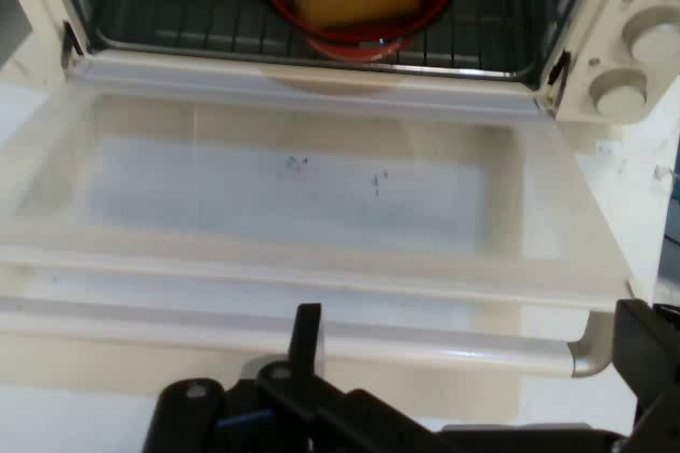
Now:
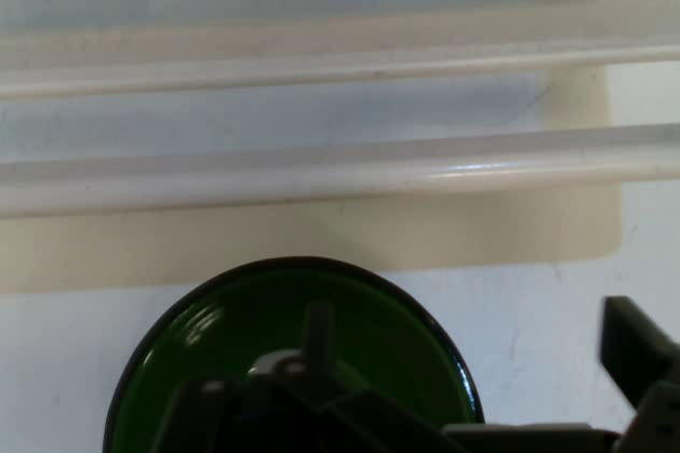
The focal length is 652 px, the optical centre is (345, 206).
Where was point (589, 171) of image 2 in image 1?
[473, 363]
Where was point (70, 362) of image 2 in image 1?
[98, 449]
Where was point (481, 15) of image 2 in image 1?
[413, 258]
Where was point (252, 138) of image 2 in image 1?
[260, 296]
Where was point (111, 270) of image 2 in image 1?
[140, 382]
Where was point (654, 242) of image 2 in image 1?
[542, 418]
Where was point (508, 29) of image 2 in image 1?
[427, 270]
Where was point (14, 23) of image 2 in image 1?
[102, 187]
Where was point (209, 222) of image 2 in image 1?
[218, 355]
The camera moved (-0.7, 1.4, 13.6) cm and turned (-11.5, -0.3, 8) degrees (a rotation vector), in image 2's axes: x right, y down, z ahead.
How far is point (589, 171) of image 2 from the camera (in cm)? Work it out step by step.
In image 1: (473, 363)
Lens distortion: small
Corrected for the turn = (473, 363) rotated by (11.5, 0.3, -8) degrees = (484, 211)
Disparity in x = 484 − 589 = -105 px
Pixels from centre = 484 − 345 = 139 px
Depth = (focal length × move right − pixels from centre × move ahead) / disparity = (652 × (-0.7) − 139 × 13.6) / (-105) = (-456.4 − 1890.4) / (-105) = -2346.8 / (-105) = 22.4 cm
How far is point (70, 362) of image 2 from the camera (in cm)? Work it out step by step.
In image 1: (98, 449)
Lens distortion: small
Corrected for the turn = (98, 449) rotated by (11.5, 0.3, -8) degrees = (141, 338)
Disparity in x = 141 − 70 = 71 px
Pixels from centre = 141 − 345 = -204 px
Depth = (focal length × move right − pixels from centre × move ahead) / disparity = (652 × (-0.7) − (-204) × 13.6) / 71 = (-456.4 − (-2774.4)) / 71 = 2318 / 71 = 32.6 cm
